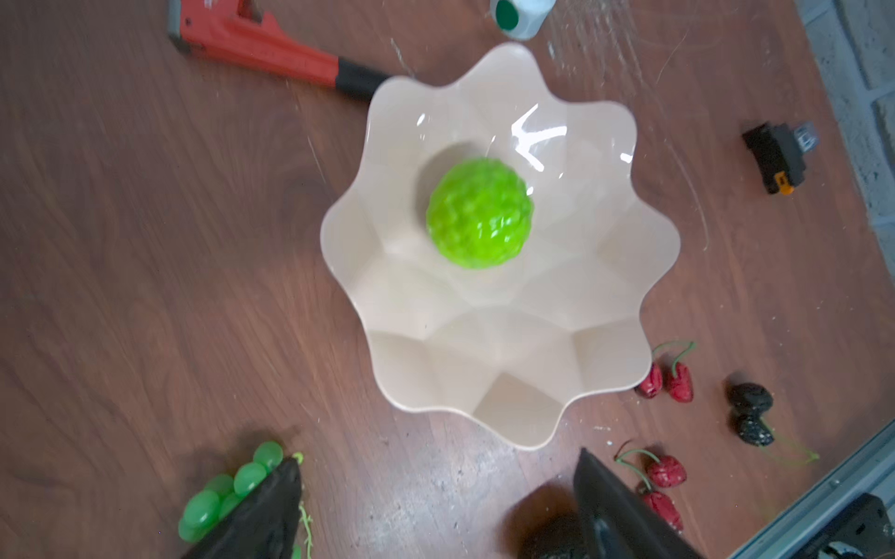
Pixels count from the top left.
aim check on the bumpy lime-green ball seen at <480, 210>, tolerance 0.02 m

no

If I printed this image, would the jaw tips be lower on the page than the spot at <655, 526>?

no

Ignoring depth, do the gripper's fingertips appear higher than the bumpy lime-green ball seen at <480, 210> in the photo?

no

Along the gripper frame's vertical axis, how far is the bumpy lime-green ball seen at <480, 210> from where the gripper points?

1.5 in up

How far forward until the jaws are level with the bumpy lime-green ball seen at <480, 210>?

5.5 in

